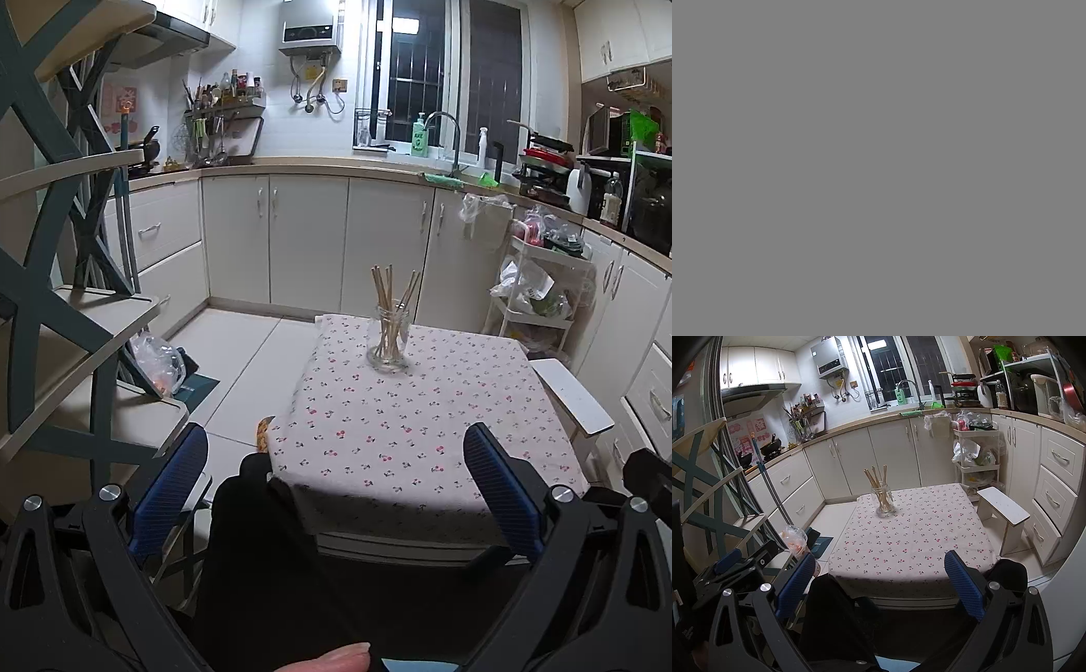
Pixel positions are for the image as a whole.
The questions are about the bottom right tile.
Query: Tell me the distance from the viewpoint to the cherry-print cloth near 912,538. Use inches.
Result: About 20.4 inches.
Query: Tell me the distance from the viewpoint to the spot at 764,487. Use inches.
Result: About 39.5 inches.
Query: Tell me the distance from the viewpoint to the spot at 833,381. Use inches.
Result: About 59.3 inches.
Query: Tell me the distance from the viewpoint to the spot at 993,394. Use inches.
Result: About 33.8 inches.
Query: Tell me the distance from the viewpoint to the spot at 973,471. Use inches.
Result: About 41.5 inches.
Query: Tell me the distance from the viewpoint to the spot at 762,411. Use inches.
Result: About 55.3 inches.
